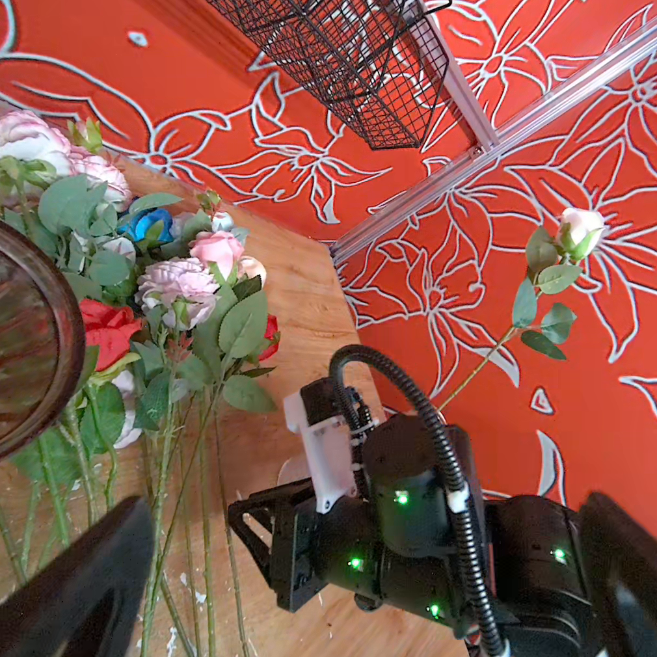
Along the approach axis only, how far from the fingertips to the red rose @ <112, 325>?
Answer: About 22.8 centimetres, forward only.
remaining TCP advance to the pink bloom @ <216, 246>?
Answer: 36.8 centimetres forward.
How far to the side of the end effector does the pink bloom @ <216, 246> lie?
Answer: It comes to 15.1 centimetres to the left.
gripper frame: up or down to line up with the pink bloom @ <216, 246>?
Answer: You'd move down.
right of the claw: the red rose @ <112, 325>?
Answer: No
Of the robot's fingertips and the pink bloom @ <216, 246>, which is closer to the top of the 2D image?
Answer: The pink bloom @ <216, 246> is nearer the top of the 2D image than the robot's fingertips.
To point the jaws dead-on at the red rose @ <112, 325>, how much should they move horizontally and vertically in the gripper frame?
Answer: The gripper should go 19.3 centimetres to the left and 10.5 centimetres down.
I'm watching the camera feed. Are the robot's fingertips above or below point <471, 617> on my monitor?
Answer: In the photo, the robot's fingertips are above point <471, 617>.
